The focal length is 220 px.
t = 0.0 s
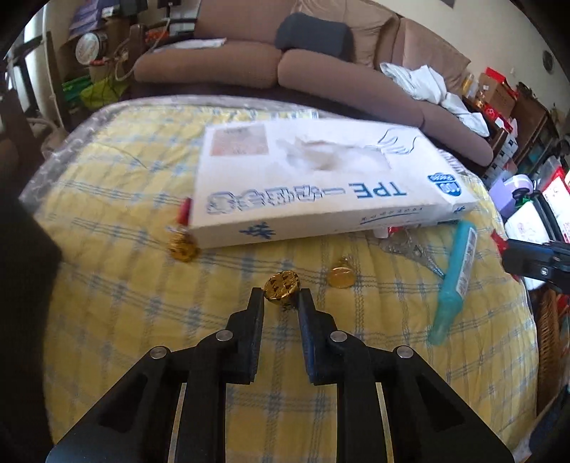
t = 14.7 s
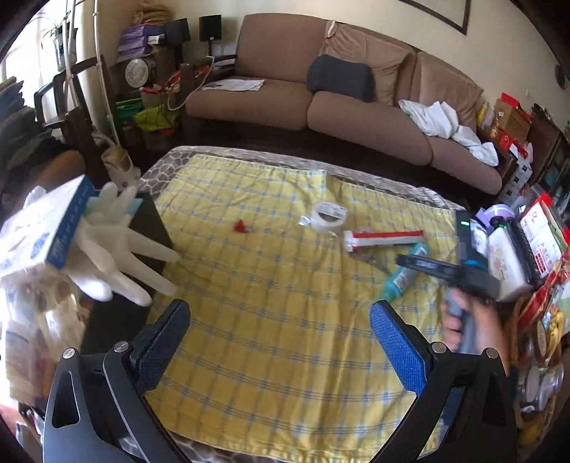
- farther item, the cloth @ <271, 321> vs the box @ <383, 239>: The box.
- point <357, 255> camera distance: 35.9 centimetres.
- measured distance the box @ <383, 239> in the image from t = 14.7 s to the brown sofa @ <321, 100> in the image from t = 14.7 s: 86.6 centimetres.
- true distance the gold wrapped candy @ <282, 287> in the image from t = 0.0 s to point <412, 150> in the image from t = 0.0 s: 19.9 centimetres.
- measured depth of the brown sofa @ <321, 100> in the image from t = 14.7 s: 90.7 centimetres.
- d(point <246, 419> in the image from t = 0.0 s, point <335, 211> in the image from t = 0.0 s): 14.4 centimetres.
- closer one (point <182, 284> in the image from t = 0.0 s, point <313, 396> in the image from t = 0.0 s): Point <313, 396> in the image from t = 0.0 s.
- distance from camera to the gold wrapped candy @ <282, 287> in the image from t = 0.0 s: 12.4 centimetres.
